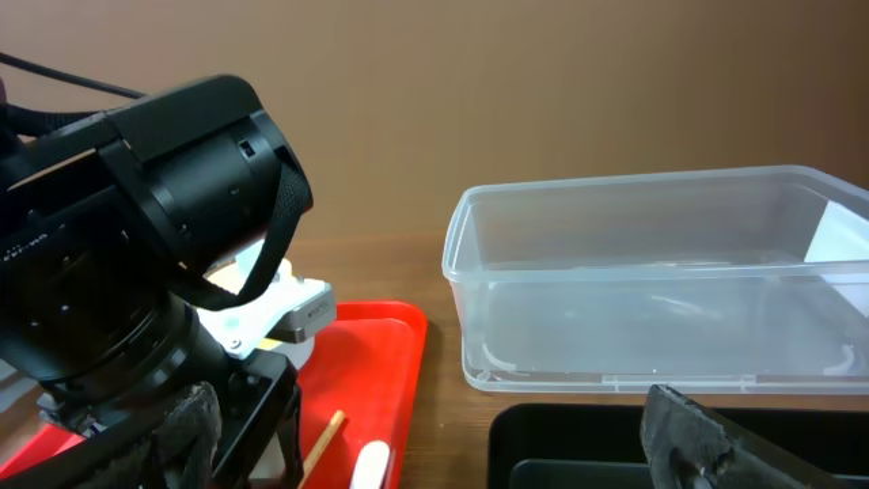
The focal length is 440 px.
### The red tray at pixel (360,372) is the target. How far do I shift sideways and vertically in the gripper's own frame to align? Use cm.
The gripper should go 6.1 cm to the left and 18.7 cm down.

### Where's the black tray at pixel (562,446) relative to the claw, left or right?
That's right.

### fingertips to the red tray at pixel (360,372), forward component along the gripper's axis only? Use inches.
Approximately 8.9 in.

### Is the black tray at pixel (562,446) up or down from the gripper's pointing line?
Move the gripper down.

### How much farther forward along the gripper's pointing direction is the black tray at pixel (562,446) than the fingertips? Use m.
0.124 m along the approach axis.

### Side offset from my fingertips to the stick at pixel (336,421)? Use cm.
Best guess: 7.1 cm to the left.

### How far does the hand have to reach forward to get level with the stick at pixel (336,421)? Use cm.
Estimated 16.8 cm.

